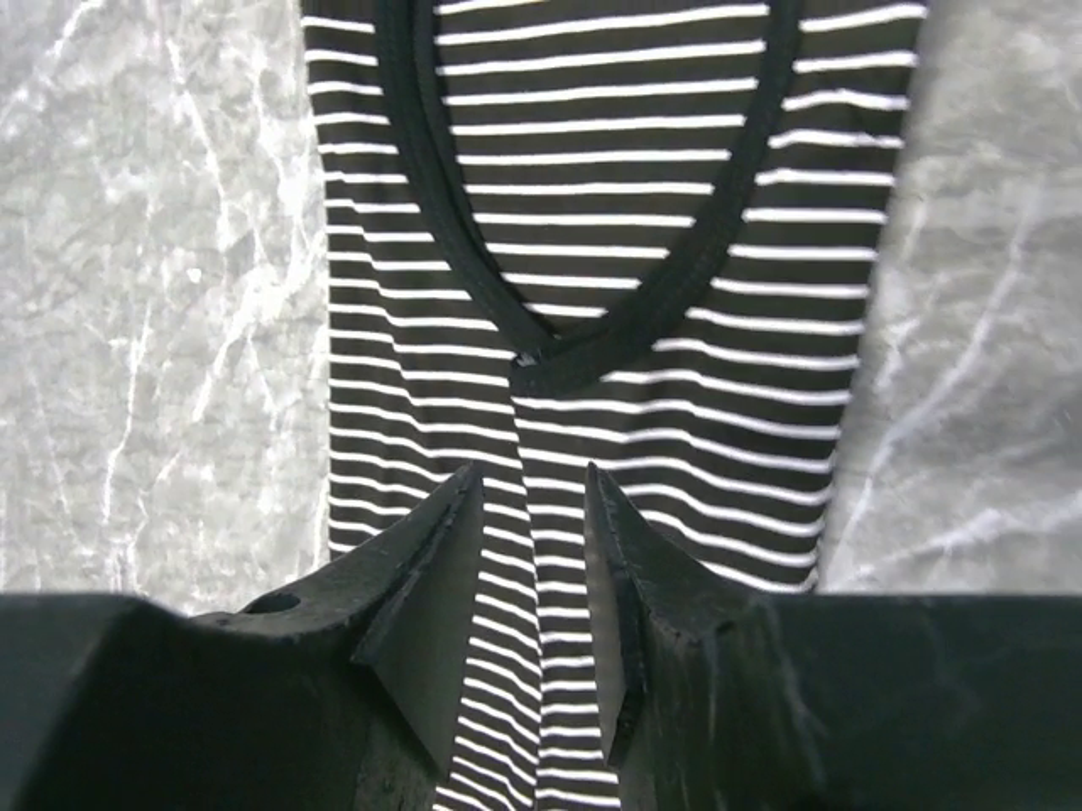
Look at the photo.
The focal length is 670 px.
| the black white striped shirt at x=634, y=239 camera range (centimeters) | 20.2 |
